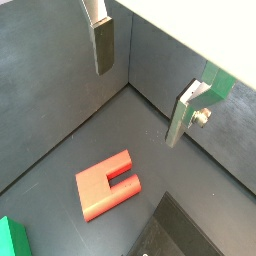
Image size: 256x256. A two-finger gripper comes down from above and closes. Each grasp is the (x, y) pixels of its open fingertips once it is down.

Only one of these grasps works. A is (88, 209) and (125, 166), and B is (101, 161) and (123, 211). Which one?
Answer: B

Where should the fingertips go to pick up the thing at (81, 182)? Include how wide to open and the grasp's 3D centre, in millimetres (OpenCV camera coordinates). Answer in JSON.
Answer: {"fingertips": [[101, 159], [117, 217]], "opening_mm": 88, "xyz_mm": [-30, 78, 284]}

